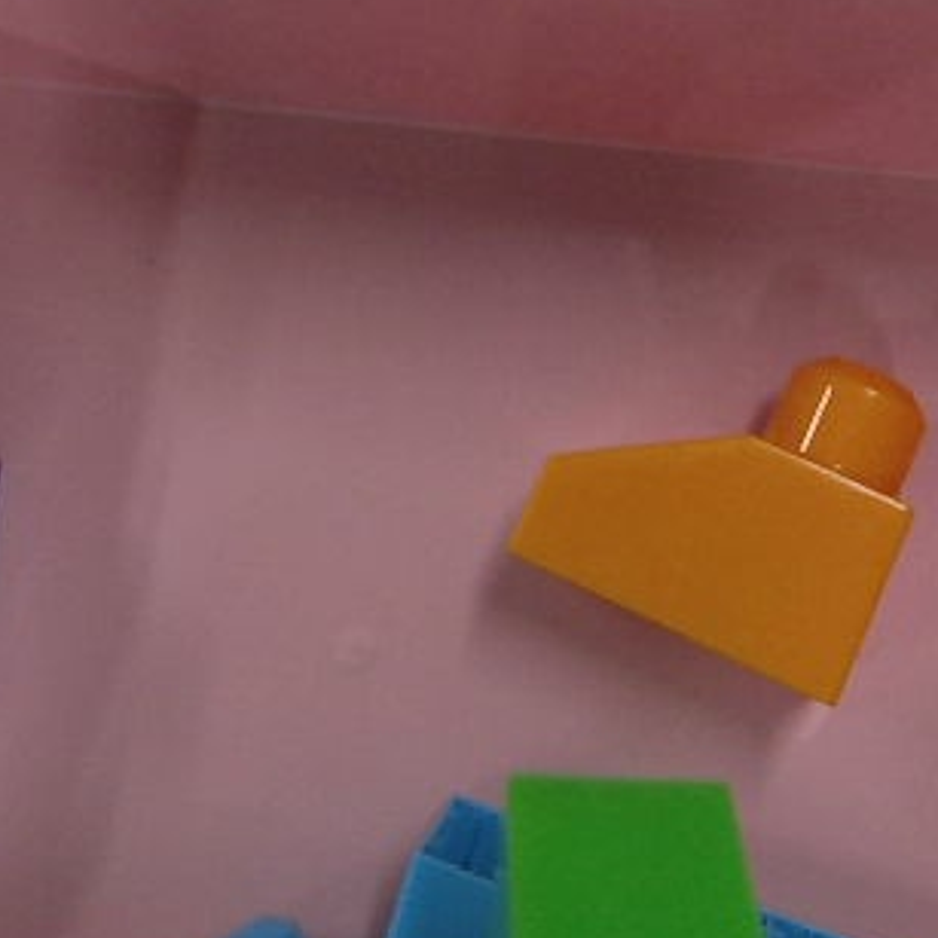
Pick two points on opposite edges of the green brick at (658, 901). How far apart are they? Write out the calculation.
Physical size ≈ 2.6 cm
Endpoints: (508, 901), (753, 901)
Size in pixels = 753 - 508 = 245 px
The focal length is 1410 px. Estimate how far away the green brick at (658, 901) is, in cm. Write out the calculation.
Distance from the camera = focal length · physical size / size in pixels = 1410 · 2.6 / 245 = 15.0 cm
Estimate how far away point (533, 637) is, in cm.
28.1
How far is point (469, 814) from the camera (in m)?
0.271
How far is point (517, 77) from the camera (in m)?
0.268
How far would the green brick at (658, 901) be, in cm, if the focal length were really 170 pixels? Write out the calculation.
Distance from the camera = focal length · physical size / size in pixels = 170 · 2.6 / 245 = 1.8 cm
